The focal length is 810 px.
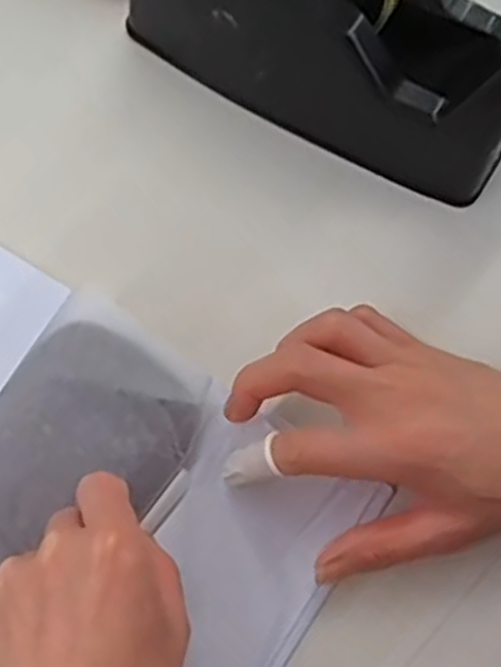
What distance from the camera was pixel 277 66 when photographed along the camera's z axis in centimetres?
40.3

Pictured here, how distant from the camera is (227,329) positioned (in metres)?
0.415

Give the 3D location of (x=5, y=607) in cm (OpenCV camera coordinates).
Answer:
(-8.9, 10.0, 27.9)

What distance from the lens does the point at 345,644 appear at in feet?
1.170

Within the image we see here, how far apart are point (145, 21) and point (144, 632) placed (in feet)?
1.019

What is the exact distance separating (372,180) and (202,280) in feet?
0.329

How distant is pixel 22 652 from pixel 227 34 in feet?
0.966

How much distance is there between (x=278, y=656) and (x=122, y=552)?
10.7 cm

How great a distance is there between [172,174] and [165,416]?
0.136m

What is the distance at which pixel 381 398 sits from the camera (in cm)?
33.8

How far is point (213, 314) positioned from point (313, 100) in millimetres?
113

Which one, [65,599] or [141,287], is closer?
[65,599]

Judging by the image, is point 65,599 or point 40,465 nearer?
point 65,599

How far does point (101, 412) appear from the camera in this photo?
0.350 meters

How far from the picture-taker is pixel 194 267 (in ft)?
1.370

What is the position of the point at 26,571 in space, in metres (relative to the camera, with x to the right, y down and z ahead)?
(-0.082, 0.087, 0.281)

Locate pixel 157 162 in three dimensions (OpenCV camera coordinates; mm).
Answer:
(-49, -87, 423)

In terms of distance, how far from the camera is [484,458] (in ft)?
1.080

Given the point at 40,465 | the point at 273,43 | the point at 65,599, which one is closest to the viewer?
the point at 65,599

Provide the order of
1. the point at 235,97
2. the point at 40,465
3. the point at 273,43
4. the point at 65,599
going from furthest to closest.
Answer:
the point at 235,97 → the point at 273,43 → the point at 40,465 → the point at 65,599

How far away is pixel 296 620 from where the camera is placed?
0.349m

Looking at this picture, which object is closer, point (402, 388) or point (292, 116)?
point (402, 388)

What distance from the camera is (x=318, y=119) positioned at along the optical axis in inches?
16.70
